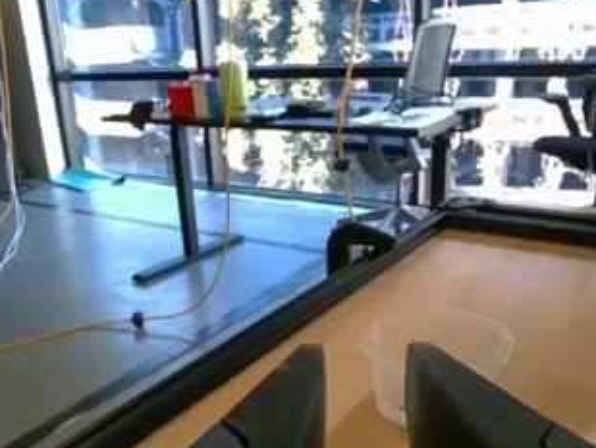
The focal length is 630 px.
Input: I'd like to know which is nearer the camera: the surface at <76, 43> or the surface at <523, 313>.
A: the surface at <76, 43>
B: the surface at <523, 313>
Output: B
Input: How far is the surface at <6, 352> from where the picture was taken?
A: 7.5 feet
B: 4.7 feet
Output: A
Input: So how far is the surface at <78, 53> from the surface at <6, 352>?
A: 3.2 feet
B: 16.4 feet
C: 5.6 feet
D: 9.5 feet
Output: D
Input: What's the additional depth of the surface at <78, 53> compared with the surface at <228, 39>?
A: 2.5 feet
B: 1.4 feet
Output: A
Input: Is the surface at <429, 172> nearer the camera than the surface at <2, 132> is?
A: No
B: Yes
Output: B
